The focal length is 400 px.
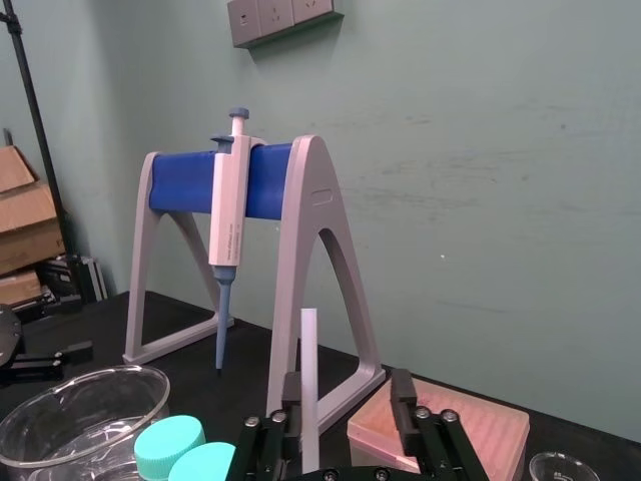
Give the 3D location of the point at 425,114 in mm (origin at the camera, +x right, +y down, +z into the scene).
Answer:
(166, -217, 647)

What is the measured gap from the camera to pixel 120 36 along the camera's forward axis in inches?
44.56

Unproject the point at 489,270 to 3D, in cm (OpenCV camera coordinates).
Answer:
(27.0, 3.8, 64.6)

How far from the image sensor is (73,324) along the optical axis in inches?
26.78

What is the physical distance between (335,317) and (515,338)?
0.364 m

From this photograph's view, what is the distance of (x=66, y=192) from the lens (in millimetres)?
1649

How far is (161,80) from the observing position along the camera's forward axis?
1.060 metres

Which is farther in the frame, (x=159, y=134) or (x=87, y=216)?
(x=87, y=216)

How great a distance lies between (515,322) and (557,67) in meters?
0.382

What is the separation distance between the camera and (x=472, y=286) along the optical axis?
67.0cm

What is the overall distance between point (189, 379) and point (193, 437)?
308mm

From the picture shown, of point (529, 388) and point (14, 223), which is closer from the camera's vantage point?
point (529, 388)

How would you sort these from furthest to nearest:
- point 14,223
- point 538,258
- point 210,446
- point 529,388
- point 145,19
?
point 14,223 > point 145,19 > point 529,388 > point 538,258 > point 210,446

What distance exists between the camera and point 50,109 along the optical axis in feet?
5.067

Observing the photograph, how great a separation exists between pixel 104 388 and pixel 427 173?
559 mm

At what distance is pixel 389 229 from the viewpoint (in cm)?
74.1

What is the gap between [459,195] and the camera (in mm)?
646

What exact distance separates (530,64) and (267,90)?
1.669 feet

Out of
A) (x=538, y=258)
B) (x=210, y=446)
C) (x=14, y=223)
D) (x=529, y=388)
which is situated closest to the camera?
(x=210, y=446)

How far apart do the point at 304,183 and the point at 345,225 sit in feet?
0.221

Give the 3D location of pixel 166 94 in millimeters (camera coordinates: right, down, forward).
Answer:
(-426, -411, 1059)

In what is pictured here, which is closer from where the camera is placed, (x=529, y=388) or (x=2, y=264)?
(x=529, y=388)

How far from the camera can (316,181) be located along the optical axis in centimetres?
33.4
